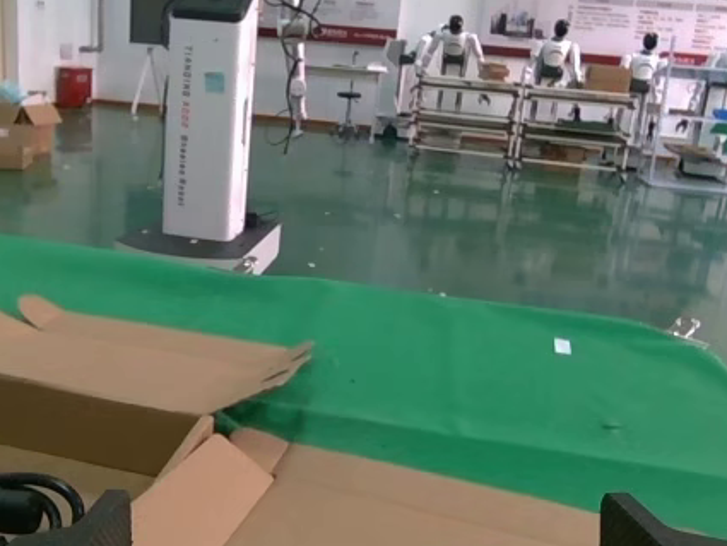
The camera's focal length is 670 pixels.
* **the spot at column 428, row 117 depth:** 240.4 in
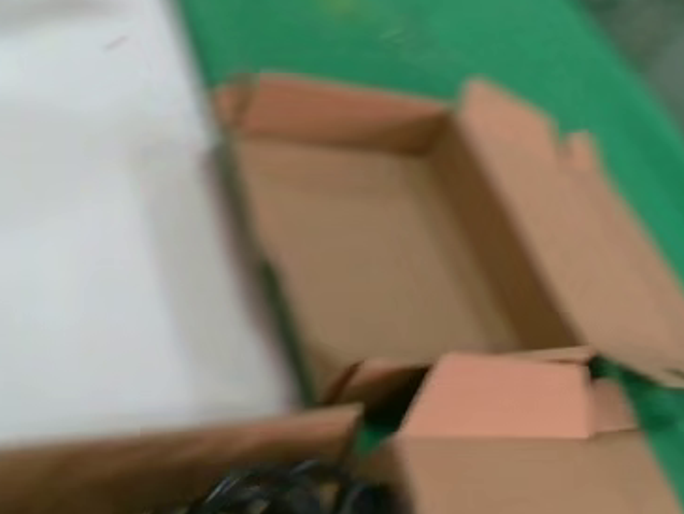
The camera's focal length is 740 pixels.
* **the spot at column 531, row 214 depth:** 22.4 in
